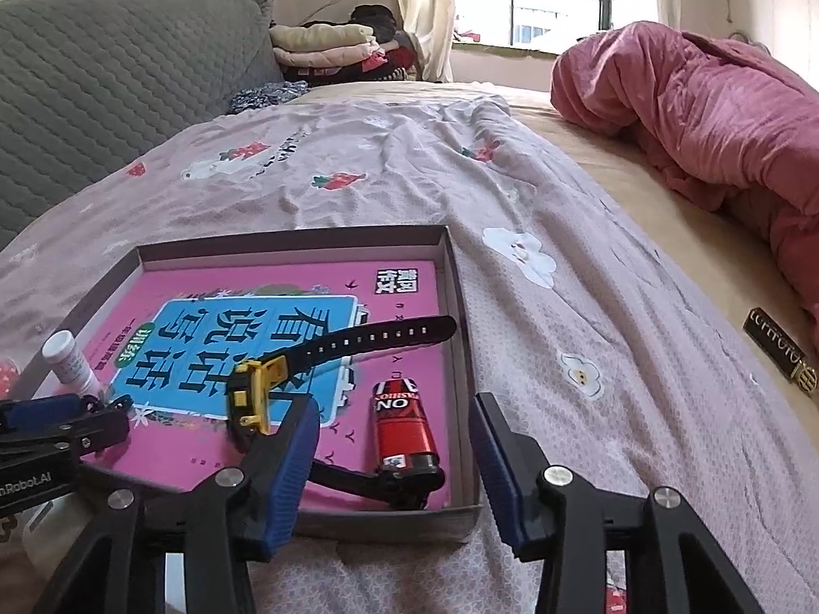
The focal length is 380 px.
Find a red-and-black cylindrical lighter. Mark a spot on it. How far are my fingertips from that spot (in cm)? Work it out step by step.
Where the fingertips would meet: pixel (399, 409), depth: about 12.9 cm
Red-and-black cylindrical lighter: pixel (405, 443), depth: about 14.3 cm
Ahead = object depth - fingertip depth = 14.3 - 12.9 = 1.4 cm
Right of the fingertips: about 0.2 cm
Down from the fingertips: about 1.8 cm
Total distance = sqrt(ahead^2 + right^2 + down^2) = sqrt(1.4^2 + 0.2^2 + 1.8^2) = 2.3 cm
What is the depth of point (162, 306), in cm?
28.2
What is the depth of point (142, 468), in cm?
16.1
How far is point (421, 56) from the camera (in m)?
2.122
